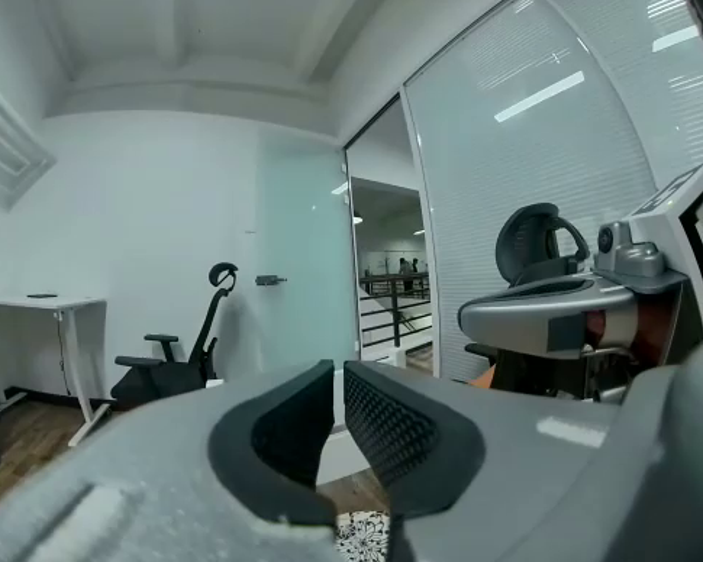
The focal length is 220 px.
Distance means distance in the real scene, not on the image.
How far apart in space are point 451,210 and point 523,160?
1.479 ft

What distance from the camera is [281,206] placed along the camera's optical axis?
1.728 meters

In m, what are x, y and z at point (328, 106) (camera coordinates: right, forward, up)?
(-0.238, 2.031, 1.998)

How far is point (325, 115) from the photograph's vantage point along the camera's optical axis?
6.585 feet

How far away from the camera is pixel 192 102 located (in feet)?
4.281

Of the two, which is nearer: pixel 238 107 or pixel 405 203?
pixel 238 107

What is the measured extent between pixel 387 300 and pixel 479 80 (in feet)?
7.808

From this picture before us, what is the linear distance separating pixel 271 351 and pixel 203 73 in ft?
9.194

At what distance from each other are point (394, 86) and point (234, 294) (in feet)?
6.691

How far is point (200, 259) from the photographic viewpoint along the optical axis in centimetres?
142.4

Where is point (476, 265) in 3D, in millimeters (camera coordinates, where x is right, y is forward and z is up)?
(638, 1044, 67)

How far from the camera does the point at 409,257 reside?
2.732m

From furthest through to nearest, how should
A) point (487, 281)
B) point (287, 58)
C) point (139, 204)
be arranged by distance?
point (287, 58), point (139, 204), point (487, 281)

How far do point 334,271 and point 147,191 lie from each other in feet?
5.611

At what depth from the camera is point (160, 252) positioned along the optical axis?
1.267m

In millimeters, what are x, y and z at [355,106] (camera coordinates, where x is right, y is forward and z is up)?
(69, 1724, 1680)

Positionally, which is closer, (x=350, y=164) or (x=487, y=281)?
(x=487, y=281)

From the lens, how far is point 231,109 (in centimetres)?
149.8

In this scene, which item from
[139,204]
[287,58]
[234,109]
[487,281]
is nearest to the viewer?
[487,281]

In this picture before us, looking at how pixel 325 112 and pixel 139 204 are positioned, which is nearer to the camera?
pixel 139 204

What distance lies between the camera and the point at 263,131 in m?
1.628

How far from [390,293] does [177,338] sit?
86.83 inches

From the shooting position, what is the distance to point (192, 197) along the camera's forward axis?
1.367 metres
